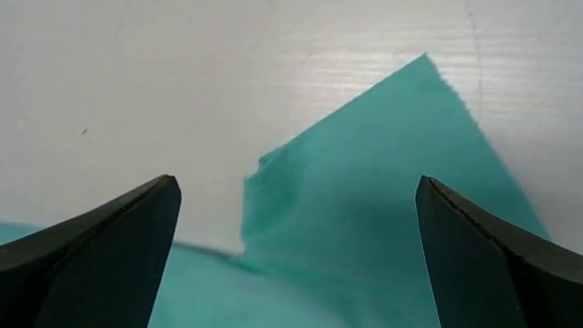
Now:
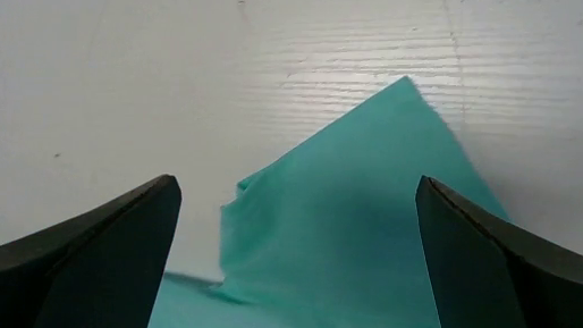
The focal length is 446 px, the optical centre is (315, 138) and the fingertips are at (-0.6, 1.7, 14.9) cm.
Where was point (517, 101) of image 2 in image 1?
[533, 81]
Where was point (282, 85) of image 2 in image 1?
[304, 64]
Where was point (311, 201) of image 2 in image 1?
[330, 176]
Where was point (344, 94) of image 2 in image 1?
[364, 73]
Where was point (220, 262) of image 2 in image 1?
[241, 233]
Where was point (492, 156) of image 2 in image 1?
[508, 134]
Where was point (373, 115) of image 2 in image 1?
[392, 92]
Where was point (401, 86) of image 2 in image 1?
[419, 64]
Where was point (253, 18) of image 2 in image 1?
[276, 0]
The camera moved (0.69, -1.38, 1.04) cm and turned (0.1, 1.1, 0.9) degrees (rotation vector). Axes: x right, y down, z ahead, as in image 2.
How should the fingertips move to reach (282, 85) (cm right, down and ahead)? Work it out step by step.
Same point in image 1: (304, 64)
Lens distortion: small
Without the rotation = (304, 64) rotated by (-0.1, -1.1, -0.9) degrees = (294, 65)
Parallax in y = 65 − 85 = -20 px
Pixels from centre = 65 − 138 = -73 px
Depth = (focal length × move down − pixels from centre × move ahead) / parallax = (446 × (-1.38) − (-73) × 1.04) / (-20) = (-615.48 − (-75.92)) / (-20) = -539.56 / (-20) = 27.0 cm
Right of the camera = (x − centre x) × depth / focal length = (282 − 315) × 27.0 / 446 = -2.0 cm
Down from the camera = (y − centre y) × depth / focal length = (85 − 138) × 27.0 / 446 = -3.2 cm
Offset = (right, down, depth) − fingertips = (-2.0, -3.2, 27.0) − (-0.6, 1.7, 14.9) = (-1.4, -4.9, 12.1) cm
Between the fingers? no
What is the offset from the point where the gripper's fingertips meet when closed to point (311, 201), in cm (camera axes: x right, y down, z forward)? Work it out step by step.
Same point in image 1: (330, 176)
Lens distortion: small
Without the rotation = (330, 176) rotated by (-0.1, -1.1, -0.9) degrees = (322, 177)
Parallax in y = 177 − 201 = -24 px
Pixels from centre = 177 − 138 = 39 px
Depth = (focal length × move down − pixels from centre × move ahead) / parallax = (446 × (-1.38) − 39 × 1.04) / (-24) = (-615.48 − 40.56) / (-24) = -656.04 / (-24) = 27.3 cm
Right of the camera = (x − centre x) × depth / focal length = (311 − 315) × 27.3 / 446 = -0.2 cm
Down from the camera = (y − centre y) × depth / focal length = (201 − 138) × 27.3 / 446 = 3.9 cm
Offset = (right, down, depth) − fingertips = (-0.2, 3.9, 27.3) − (-0.6, 1.7, 14.9) = (0.4, 2.2, 12.4) cm
Between the fingers? no
